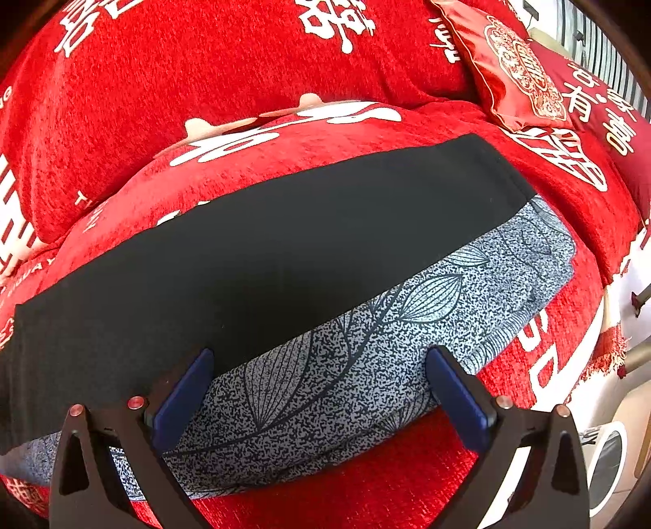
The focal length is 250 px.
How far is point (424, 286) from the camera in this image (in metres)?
0.116

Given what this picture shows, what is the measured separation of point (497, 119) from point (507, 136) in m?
0.060

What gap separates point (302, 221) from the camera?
0.132 meters

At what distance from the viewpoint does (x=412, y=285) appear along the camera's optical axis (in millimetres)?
116

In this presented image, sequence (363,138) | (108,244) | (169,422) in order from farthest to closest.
(363,138) > (108,244) > (169,422)

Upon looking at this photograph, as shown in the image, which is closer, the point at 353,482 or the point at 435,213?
the point at 353,482

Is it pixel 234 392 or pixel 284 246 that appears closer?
pixel 234 392

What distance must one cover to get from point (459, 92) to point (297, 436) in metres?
0.672

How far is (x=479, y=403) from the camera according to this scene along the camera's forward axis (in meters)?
0.062

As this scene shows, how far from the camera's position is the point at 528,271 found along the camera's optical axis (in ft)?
0.379

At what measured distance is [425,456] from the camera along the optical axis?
0.288 feet

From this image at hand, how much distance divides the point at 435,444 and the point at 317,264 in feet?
0.350

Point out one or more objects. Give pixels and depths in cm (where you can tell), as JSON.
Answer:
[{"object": "black pants", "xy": [285, 240], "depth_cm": 12.7}, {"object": "red embroidered pillow", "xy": [513, 69]}, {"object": "red sofa cover", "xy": [228, 81], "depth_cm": 27.8}, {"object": "grey leaf-patterned garment", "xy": [366, 358], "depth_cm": 10.3}]

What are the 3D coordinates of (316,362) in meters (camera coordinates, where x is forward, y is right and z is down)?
(0.102, -0.001, 0.036)

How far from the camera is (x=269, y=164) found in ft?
0.789

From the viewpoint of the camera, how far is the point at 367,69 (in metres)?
0.330

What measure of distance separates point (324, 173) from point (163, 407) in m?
0.148

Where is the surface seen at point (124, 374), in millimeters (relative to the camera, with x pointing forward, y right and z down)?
(95, -103, 51)
